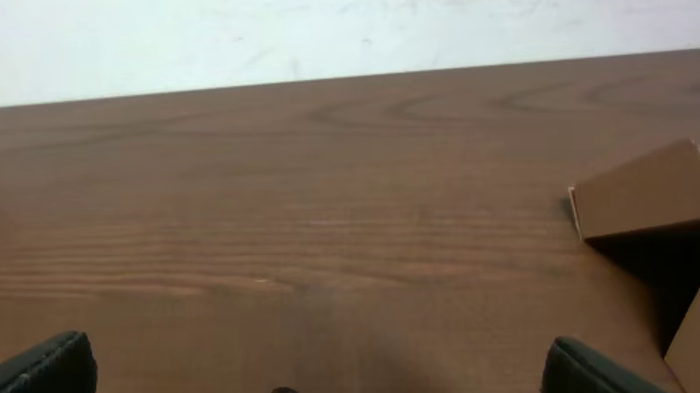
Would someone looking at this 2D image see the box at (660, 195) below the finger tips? no
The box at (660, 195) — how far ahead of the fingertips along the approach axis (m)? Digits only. 0.145
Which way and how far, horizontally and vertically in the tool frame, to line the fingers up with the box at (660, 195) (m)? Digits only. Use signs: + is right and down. 0.176, 0.036
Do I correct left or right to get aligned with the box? right
